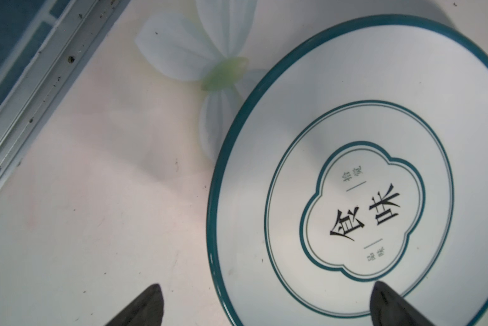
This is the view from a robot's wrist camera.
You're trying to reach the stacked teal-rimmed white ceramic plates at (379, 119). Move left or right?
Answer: right
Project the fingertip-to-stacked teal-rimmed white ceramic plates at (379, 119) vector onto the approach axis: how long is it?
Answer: approximately 63 mm
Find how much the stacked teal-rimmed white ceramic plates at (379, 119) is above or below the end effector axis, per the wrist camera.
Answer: 56 mm up
